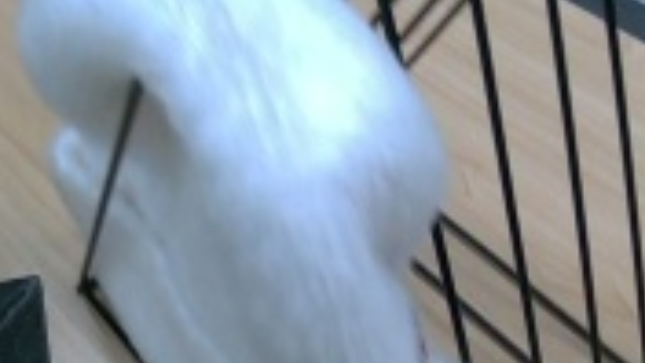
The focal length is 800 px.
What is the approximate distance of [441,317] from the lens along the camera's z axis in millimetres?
346

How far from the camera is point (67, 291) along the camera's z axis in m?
0.35

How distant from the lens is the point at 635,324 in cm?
34.7

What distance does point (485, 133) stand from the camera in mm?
435

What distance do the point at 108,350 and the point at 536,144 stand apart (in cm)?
24.5

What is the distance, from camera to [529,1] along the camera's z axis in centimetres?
52.9

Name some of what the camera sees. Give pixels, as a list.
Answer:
- hat [269, 243]

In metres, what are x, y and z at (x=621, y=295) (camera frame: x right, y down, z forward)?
(0.136, 0.052, 0.359)

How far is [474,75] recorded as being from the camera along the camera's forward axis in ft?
1.55

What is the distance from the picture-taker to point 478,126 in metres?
0.44

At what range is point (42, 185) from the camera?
15.55 inches

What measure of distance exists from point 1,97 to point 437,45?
25.2 centimetres

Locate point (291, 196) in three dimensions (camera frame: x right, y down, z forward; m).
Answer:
(-0.007, 0.003, 0.169)

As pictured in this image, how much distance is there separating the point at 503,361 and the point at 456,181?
0.11 meters
